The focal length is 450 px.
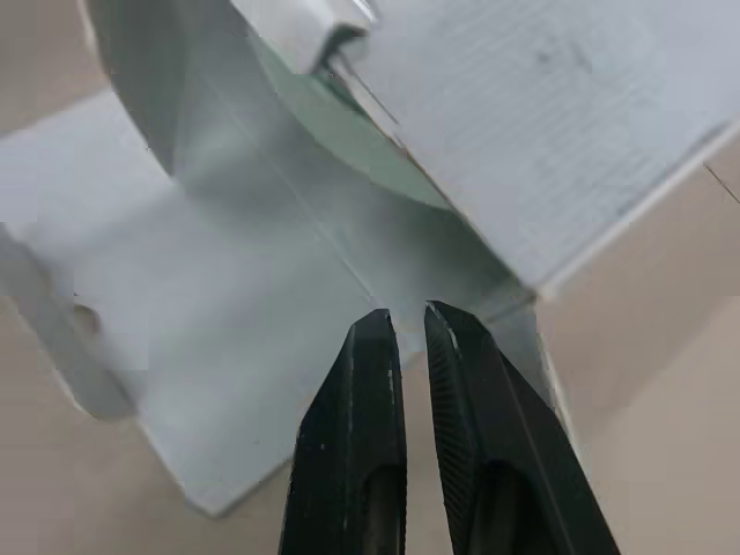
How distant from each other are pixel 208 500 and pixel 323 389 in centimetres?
10.1

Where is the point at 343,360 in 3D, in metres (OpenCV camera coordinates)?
(-0.004, 0.013, 0.076)

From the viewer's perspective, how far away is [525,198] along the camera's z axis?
8.7cm

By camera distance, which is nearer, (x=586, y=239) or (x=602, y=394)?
(x=586, y=239)

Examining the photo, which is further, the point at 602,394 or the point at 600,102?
the point at 602,394

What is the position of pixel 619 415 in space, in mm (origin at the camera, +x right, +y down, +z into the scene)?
(93, 50, 167)

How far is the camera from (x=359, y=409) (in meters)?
0.065

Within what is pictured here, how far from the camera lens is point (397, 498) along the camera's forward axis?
60 millimetres

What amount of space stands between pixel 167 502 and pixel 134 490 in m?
0.011

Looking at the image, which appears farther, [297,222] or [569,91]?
[297,222]

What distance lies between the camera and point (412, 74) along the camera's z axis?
92mm

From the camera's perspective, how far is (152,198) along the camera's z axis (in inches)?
6.52

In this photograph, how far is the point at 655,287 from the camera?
0.182m

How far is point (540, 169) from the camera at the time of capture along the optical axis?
3.51 inches

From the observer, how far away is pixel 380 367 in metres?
0.073

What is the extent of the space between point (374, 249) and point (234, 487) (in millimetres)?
95

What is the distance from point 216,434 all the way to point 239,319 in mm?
39
